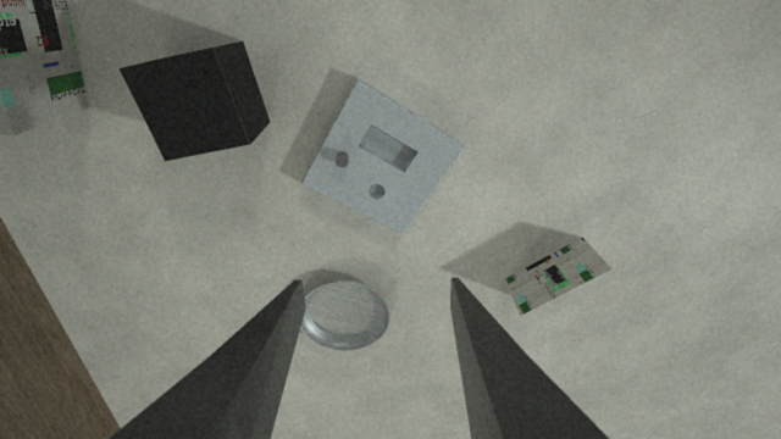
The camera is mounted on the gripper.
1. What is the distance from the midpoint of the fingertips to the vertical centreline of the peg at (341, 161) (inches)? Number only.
1
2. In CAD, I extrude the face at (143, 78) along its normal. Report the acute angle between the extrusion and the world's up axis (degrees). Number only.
0
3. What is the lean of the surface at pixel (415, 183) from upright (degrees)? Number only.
90
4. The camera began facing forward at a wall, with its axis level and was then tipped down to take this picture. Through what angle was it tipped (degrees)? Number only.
61
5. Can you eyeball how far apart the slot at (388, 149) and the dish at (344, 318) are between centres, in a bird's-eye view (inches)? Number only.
6
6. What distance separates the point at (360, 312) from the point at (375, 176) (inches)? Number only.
6
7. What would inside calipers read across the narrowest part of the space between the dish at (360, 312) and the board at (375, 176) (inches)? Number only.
2
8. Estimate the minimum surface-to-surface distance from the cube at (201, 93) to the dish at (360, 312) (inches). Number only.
5
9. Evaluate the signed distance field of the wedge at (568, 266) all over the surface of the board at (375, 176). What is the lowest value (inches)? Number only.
4
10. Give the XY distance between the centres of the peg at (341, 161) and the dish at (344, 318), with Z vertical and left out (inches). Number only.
6
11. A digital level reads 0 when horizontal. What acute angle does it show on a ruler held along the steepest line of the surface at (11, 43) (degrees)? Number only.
90
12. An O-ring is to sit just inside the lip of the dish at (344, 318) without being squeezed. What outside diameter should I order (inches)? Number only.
3
